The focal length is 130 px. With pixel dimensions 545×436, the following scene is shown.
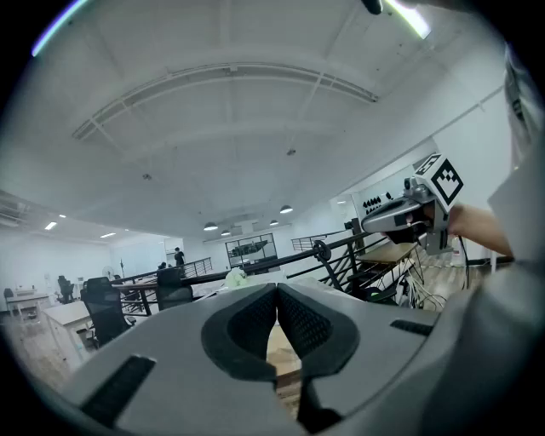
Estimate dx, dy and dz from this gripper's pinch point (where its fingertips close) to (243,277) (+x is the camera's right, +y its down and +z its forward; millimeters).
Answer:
(-209, 329, 678)

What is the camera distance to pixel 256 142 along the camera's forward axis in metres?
2.94

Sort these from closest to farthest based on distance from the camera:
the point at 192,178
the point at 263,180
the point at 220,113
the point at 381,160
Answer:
the point at 220,113 → the point at 381,160 → the point at 192,178 → the point at 263,180

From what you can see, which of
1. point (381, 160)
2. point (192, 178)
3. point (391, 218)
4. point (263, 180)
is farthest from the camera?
point (263, 180)

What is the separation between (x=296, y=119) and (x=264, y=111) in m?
0.79

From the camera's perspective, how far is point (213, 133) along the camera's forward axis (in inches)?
91.73

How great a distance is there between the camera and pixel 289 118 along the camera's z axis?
2.43 meters

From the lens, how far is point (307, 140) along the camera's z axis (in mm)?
3154

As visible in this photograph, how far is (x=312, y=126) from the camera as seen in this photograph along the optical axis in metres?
2.71

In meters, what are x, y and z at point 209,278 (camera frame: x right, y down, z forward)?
(-0.706, 0.646, 1.223)

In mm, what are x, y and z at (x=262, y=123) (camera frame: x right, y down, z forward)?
(-263, -2079, 2430)

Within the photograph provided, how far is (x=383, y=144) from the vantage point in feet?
7.08

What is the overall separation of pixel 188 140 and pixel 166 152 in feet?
2.19

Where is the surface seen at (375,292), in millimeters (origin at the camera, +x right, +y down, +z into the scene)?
(1080, 795, 1066)

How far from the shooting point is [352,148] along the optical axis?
9.516 feet

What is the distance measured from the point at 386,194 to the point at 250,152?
481.4 cm

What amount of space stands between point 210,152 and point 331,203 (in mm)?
4431

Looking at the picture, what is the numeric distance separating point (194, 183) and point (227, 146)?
6.267 feet

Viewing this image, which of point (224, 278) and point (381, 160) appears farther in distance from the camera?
point (381, 160)

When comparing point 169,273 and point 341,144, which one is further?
point 341,144

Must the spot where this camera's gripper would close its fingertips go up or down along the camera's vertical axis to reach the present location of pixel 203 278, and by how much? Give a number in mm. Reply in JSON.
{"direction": "down", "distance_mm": 595}

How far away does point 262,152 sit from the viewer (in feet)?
11.03

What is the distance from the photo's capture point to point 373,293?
105.8cm

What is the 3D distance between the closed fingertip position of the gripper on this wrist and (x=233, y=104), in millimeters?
2852

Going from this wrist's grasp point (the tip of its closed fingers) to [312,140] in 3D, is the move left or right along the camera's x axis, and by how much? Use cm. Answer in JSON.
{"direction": "right", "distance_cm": 103.2}

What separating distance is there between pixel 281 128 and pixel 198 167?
2.48 m

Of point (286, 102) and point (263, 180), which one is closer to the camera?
point (286, 102)
